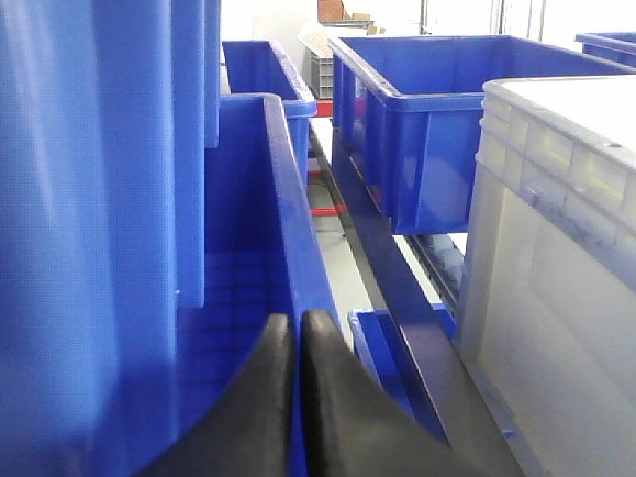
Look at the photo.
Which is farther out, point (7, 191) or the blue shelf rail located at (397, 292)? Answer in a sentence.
Of point (7, 191) and the blue shelf rail located at (397, 292), the camera is farther from the blue shelf rail located at (397, 292).

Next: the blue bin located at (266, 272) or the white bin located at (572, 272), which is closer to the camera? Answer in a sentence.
Looking at the blue bin located at (266, 272) and the white bin located at (572, 272), the camera sits closer to the white bin.

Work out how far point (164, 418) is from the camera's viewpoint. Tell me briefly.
From the viewpoint of this photo, point (164, 418) is 19.7cm away.

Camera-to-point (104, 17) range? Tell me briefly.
From the viewpoint of this photo, point (104, 17) is 14.6cm away.

